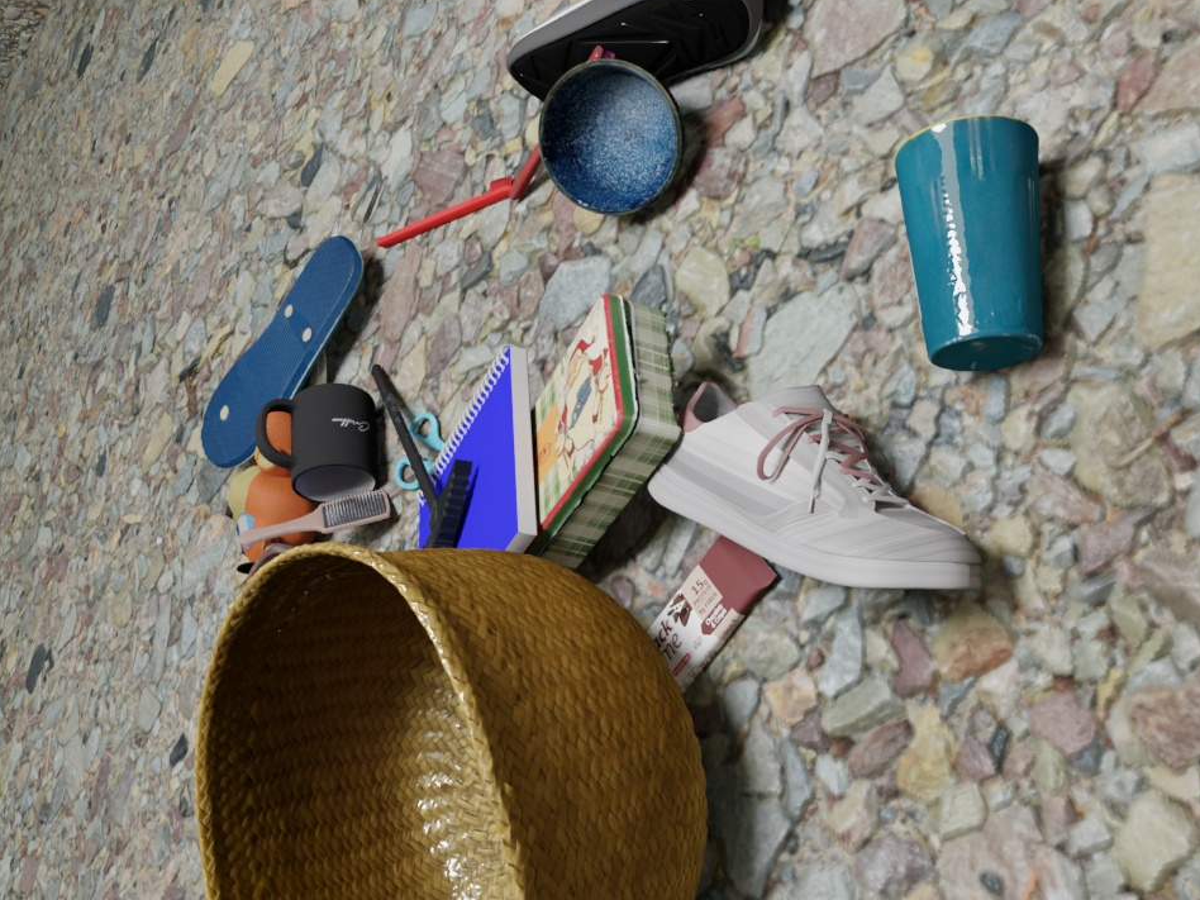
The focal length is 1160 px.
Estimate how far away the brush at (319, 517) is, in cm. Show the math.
Opposite edges: (238, 539), (391, 502)
Real size across the view: about 14.1 cm
Apparent size = sqrt((391 - 238)^2 + (539 - 502)^2) = 157 px
Distance = focal length * real size / apparent size = 1160 * 14.1 / 157 = 104.2 cm
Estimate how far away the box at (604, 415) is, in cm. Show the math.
Opposite edges: (664, 319), (529, 551)
Real size across the view: about 18.2 cm
Apparent size = sqrt((664 - 529)^2 + (551 - 319)^2) = 268 px
Distance = focal length * real size / apparent size = 1160 * 18.2 / 268 = 78.8 cm
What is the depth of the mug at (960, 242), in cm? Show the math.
Opposite edges: (964, 116), (979, 370)
Real size across the view: about 13.9 cm
Apparent size = sqrt((979 - 964)^2 + (370 - 116)^2) = 254 px
Distance = focal length * real size / apparent size = 1160 * 13.9 / 254 = 63.5 cm
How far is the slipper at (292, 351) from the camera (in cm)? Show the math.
Opposite edges: (357, 248), (207, 457)
Real size across the view: about 26.9 cm
Apparent size = sqrt((357 - 207)^2 + (457 - 248)^2) = 257 px
Distance = focal length * real size / apparent size = 1160 * 26.9 / 257 = 121.4 cm
